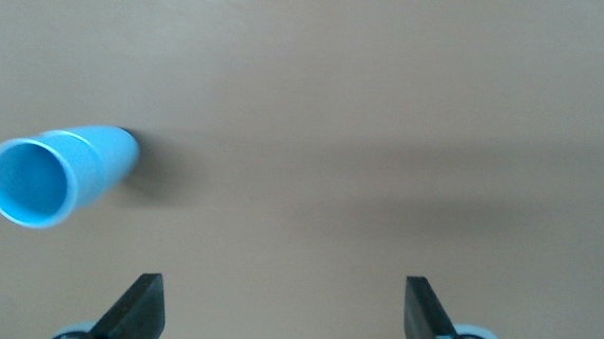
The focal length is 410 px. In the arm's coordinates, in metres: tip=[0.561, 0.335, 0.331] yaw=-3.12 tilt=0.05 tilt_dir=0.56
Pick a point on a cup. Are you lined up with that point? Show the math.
Cup: pixel (40, 177)
Spot straight below the gripper: (317, 146)
Offset right in the image ≈ -0.273 m
Offset up in the image ≈ -0.014 m
Image right, in the arm's axes = (cos(yaw), sin(yaw)) = (cos(-3.12), sin(-3.12)) = (-1.000, -0.022)
Image up, in the arm's axes = (-sin(yaw), cos(yaw)) = (0.022, -1.000)
Move = offset right × image right + offset up × image up = -0.273 × (-1.000, -0.022) + (-0.014) × (0.022, -1.000) = (0.273, 0.020) m
Target = tip + move = (0.561, 0.335) + (0.273, 0.020) = (0.834, 0.355) m
Length of the move = √(0.273² + 0.020²) = 0.274 m
Lined up (within 0.02 m)? 0.274 ≥ 0.02, so no
